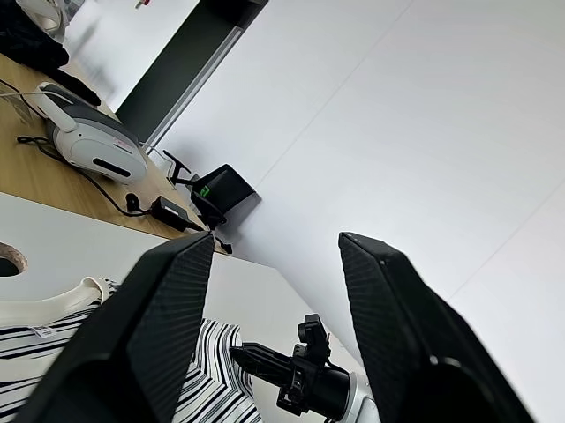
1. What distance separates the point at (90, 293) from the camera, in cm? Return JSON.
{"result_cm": 28}
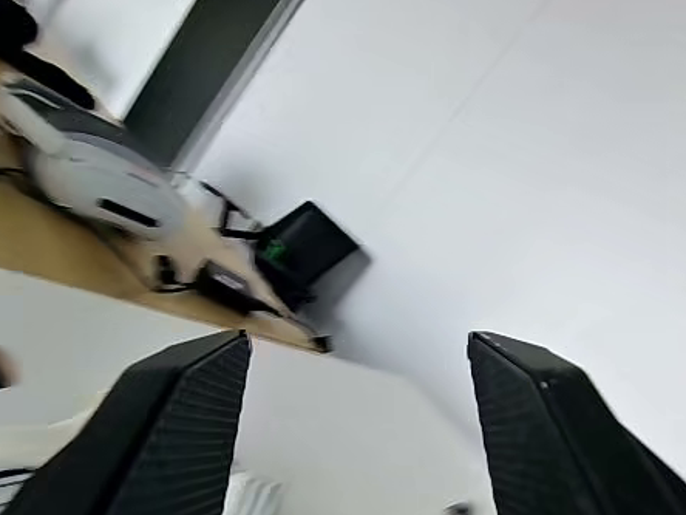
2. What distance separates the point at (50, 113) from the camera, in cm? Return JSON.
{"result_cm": 58}
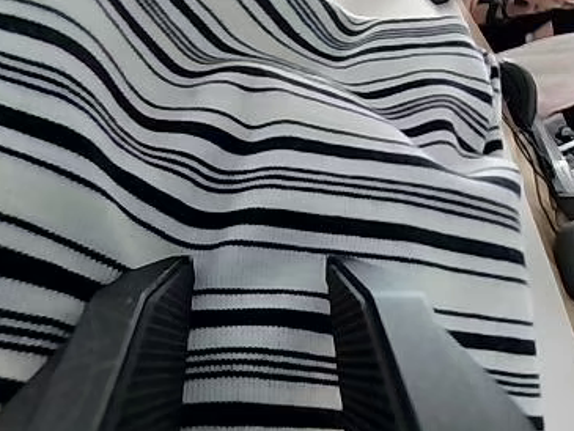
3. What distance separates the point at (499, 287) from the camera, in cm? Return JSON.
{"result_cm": 14}
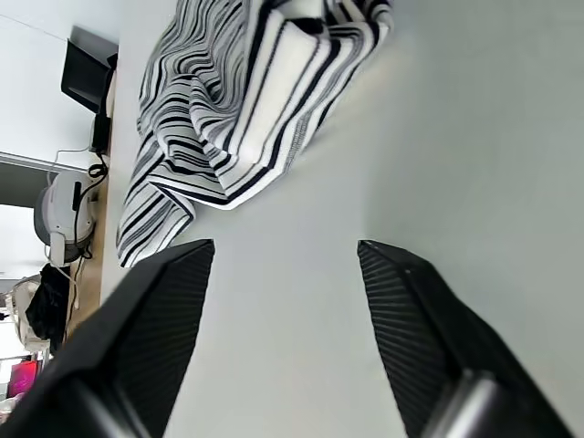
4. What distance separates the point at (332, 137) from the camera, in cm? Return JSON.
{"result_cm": 13}
